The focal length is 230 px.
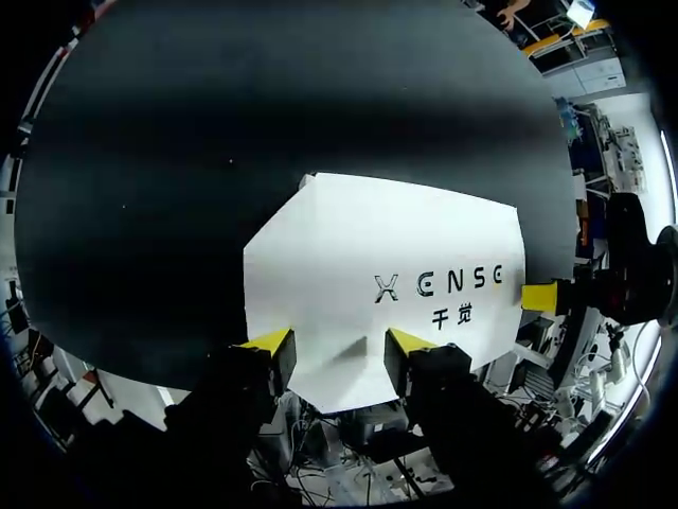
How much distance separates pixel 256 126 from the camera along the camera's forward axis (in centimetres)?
13.6

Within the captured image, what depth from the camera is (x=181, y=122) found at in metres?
0.118

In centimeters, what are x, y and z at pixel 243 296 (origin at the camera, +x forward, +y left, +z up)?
(14.3, 6.8, -3.3)

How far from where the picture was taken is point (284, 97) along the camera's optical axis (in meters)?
0.139

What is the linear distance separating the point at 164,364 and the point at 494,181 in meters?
0.376

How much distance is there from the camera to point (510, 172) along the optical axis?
21.5cm

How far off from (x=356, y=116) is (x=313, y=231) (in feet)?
0.363

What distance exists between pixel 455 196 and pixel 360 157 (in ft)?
0.247

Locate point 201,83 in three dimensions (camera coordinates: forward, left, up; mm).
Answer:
(117, 113, 135)

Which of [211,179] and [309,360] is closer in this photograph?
[309,360]

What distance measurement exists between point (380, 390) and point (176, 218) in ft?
0.588

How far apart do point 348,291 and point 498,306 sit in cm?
14.6

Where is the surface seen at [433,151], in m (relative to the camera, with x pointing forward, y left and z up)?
(0.177, -0.085, 0.089)

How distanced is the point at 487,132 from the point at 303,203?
0.812ft

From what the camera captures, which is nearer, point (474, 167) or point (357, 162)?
point (357, 162)

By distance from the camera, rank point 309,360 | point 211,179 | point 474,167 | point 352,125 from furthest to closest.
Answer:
point 474,167 → point 352,125 → point 211,179 → point 309,360

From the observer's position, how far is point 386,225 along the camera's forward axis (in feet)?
0.402

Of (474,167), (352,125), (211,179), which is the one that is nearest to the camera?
(211,179)

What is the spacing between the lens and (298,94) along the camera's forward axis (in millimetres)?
141

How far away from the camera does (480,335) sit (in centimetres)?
15.2

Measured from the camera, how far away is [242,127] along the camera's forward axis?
13.3 cm

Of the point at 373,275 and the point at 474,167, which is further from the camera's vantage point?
the point at 474,167

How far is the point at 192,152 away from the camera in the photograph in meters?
0.124
